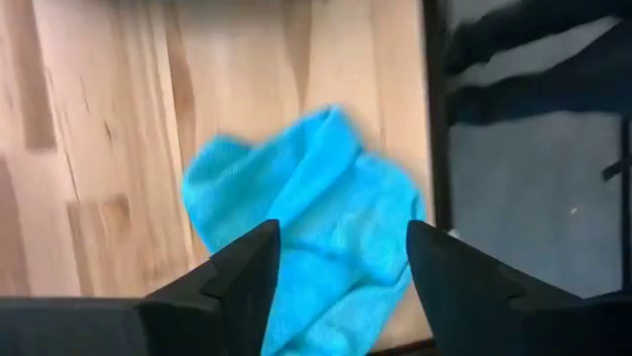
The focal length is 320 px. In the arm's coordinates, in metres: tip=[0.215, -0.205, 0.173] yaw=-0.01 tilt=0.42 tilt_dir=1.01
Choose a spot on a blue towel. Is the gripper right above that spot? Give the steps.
Blue towel: at (303, 179)
Spot straight below the gripper: (284, 203)
Error right in the picture ≈ 0.016 m
Error up in the picture ≈ 0.021 m
Picture right, in the arm's axes = (cos(yaw), sin(yaw)) = (cos(-0.01), sin(-0.01)) = (1.000, -0.010)
Picture up, in the arm's axes = (-sin(yaw), cos(yaw)) = (0.010, 1.000)
Move = error right × picture right + error up × picture up = 0.016 × (1.000, -0.010) + 0.021 × (0.010, 1.000) = (0.016, 0.021) m
Goal = tip + move = (0.215, -0.205) + (0.016, 0.021) = (0.231, -0.184) m
Distance to move = √(0.016² + 0.021²) = 0.026 m
Lined up (within 0.02 m)? 0.026 ≥ 0.02, so no
